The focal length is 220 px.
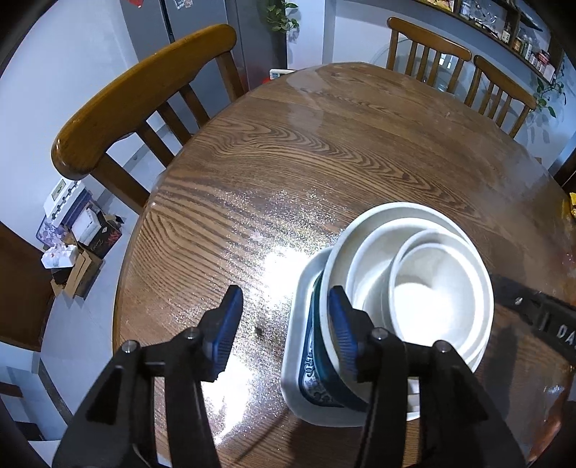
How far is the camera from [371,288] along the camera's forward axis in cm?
13.0

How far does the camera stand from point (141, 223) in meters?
0.22

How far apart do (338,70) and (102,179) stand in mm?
502

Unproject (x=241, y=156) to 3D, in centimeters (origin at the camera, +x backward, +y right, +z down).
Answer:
(-26.1, -6.0, -10.0)

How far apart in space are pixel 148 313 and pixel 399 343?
0.701 ft

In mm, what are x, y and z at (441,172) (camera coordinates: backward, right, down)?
(-248, 215, -88)

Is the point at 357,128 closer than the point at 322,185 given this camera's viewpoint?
No

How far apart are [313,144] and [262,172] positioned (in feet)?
0.26

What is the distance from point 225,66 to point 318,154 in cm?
33.8

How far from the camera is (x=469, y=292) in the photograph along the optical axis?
4.15 inches

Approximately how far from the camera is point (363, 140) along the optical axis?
0.890 ft

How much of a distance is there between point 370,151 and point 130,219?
1361mm

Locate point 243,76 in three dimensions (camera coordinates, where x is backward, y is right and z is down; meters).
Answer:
(-0.887, -0.232, -0.803)

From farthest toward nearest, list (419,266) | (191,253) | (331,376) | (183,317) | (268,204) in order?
(268,204)
(191,253)
(183,317)
(419,266)
(331,376)

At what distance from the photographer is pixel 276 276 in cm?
19.3

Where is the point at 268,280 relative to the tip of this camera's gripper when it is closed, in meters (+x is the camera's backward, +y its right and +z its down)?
(-0.062, -0.018, 0.005)

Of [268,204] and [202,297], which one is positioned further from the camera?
[268,204]

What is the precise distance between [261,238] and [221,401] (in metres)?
0.16

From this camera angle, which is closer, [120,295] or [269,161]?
[120,295]

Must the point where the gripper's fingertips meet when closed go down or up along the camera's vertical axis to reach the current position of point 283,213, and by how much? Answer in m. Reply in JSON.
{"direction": "up", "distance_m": 0.057}

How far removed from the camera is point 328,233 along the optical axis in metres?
0.21

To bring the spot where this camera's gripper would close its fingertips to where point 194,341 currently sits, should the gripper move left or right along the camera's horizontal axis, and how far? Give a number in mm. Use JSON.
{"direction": "left", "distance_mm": 36}

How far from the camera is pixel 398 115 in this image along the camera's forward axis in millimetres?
306

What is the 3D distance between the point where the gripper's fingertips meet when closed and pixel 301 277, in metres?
0.03

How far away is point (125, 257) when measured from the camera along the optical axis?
0.21 meters

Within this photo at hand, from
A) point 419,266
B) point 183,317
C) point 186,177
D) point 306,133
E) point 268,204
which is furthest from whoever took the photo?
point 306,133

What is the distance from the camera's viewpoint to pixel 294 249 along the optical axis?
0.20 m
